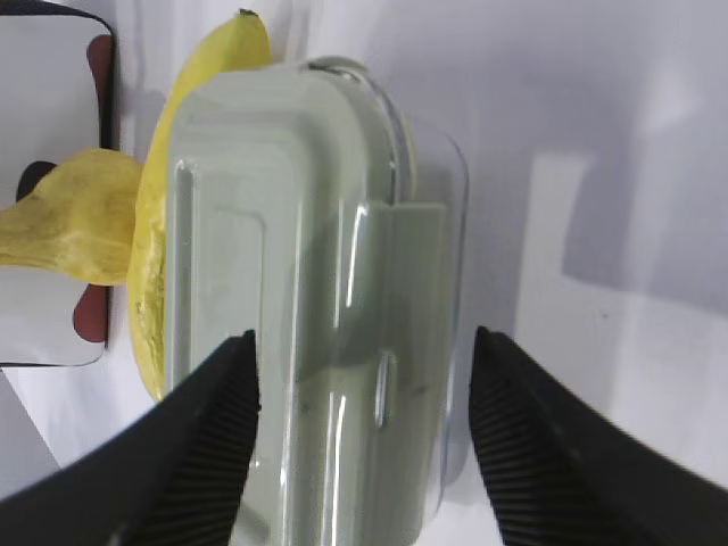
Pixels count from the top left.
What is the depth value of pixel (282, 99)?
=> 5.4 in
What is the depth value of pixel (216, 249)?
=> 6.3 in
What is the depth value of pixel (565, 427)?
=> 3.2 in
